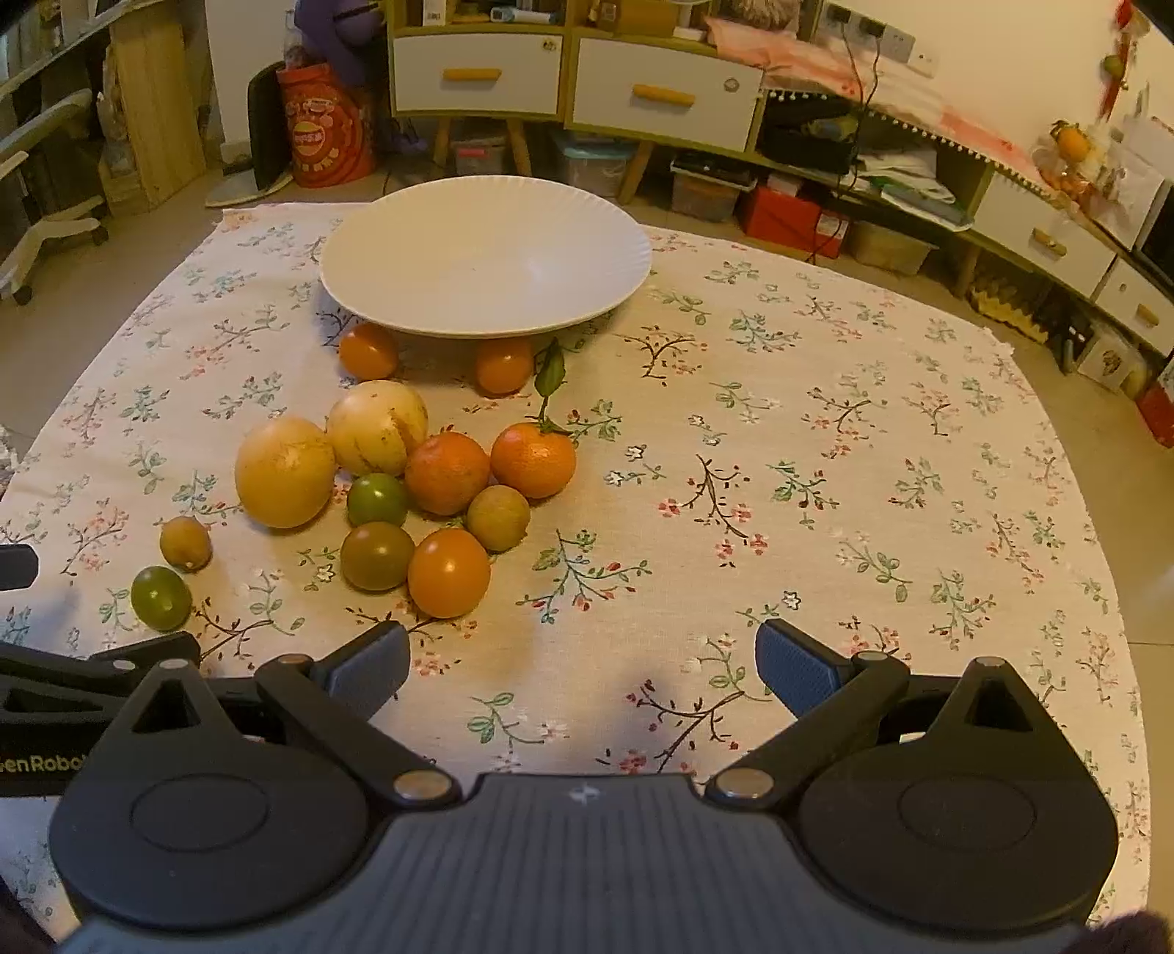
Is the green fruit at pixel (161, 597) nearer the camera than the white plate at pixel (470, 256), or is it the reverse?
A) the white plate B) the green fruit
B) the green fruit
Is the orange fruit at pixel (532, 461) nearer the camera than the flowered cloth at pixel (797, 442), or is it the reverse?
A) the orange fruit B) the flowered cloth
A) the orange fruit
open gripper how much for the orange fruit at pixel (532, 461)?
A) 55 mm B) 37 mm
B) 37 mm
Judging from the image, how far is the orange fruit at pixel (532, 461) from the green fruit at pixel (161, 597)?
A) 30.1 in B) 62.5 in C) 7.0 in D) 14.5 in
C) 7.0 in
